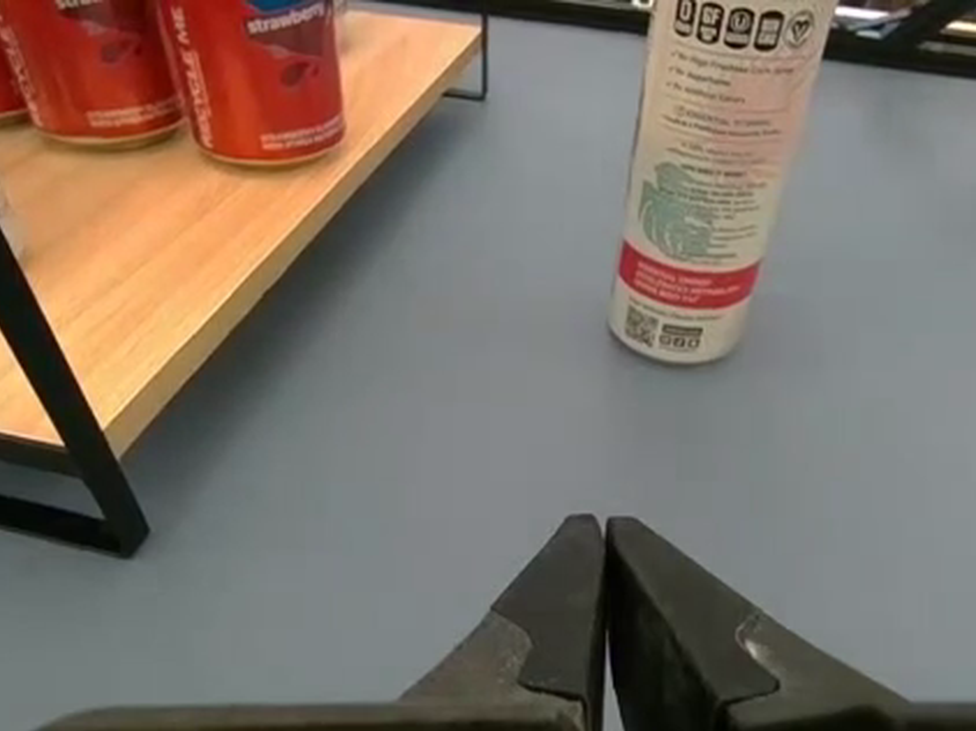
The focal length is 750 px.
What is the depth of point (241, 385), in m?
0.290
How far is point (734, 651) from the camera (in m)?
0.066
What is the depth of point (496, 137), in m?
0.476
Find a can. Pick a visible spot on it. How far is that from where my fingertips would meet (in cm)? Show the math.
Where the fingertips would meet: pixel (603, 555), depth ≈ 11.0 cm
Can: pixel (722, 188), depth ≈ 25.4 cm
Ahead = object depth - fingertip depth = 25.4 - 11.0 = 14.4 cm
Right of the fingertips ≈ 5.4 cm
Down from the fingertips ≈ -9.9 cm
Distance = sqrt(ahead^2 + right^2 + down^2) = sqrt(14.4^2 + 5.4^2 + (-9.9)^2) = 18.3 cm
